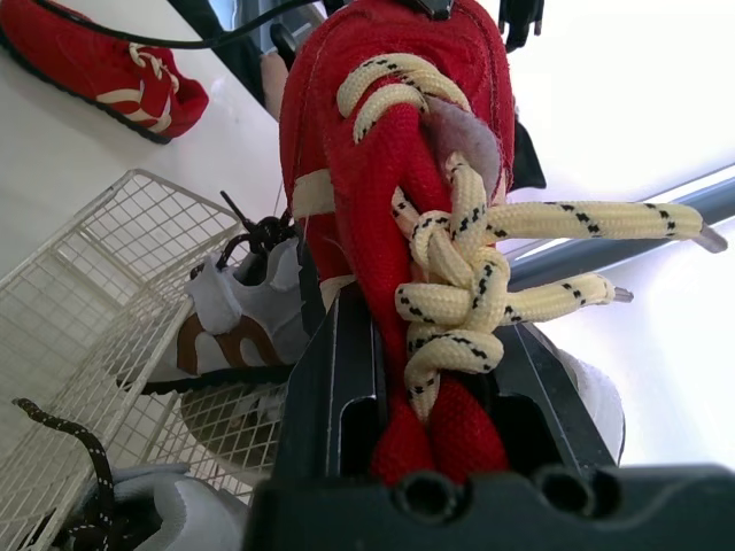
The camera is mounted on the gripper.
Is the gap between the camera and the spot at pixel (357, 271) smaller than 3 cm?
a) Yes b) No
b) No
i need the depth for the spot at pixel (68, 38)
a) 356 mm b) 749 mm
a) 356 mm
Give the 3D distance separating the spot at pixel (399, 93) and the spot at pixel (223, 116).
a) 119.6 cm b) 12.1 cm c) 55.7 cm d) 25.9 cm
c) 55.7 cm
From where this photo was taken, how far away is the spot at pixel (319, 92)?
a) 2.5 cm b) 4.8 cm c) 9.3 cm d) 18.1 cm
c) 9.3 cm
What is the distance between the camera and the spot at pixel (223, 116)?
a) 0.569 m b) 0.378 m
a) 0.569 m
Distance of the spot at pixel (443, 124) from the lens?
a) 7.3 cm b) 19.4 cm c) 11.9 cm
a) 7.3 cm
